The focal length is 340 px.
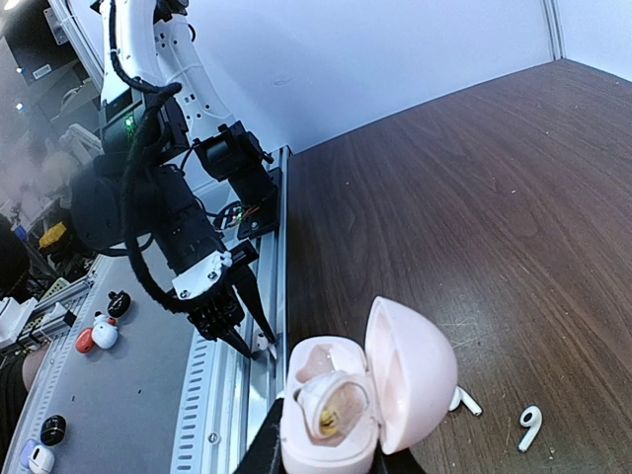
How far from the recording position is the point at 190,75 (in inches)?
15.77

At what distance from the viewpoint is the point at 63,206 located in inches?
92.09

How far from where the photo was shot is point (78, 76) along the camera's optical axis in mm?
624

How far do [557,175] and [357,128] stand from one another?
0.409 meters

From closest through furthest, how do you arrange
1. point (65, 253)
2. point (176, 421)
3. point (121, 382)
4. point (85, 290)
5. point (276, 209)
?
point (176, 421) < point (121, 382) < point (276, 209) < point (85, 290) < point (65, 253)

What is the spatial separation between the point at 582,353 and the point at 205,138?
1.636 ft

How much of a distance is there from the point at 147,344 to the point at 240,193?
275 mm

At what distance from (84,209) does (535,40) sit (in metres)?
0.918

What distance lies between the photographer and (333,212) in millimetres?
461

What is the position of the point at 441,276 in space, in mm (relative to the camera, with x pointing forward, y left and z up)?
(303, -115, -40)

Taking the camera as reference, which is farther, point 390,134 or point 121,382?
point 390,134

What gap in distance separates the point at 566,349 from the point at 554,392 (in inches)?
1.45

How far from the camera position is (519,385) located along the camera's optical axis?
0.642 feet

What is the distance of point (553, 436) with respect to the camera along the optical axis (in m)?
0.157

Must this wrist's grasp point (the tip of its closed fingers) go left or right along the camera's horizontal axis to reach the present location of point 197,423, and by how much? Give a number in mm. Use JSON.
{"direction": "left", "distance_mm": 123}

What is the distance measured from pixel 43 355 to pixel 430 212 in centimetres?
78.6

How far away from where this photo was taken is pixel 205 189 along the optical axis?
0.736 meters

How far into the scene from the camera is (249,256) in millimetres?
296

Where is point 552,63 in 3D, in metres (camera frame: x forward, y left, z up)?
(0.568, -0.531, 0.391)

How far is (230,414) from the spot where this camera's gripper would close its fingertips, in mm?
232

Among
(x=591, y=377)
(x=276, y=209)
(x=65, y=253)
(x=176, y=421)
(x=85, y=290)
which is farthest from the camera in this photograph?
(x=65, y=253)

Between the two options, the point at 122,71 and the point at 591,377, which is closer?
the point at 591,377

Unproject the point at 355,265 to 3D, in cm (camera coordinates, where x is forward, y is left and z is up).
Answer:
(36.5, -3.9, -3.3)

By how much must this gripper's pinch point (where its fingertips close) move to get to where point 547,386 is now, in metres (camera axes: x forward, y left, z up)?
(0.092, -0.161, -0.054)

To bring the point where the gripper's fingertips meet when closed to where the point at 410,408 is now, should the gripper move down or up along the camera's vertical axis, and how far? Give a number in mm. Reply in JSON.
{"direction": "up", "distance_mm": 19}

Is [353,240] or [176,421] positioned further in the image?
[353,240]

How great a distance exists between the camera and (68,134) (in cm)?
101.8
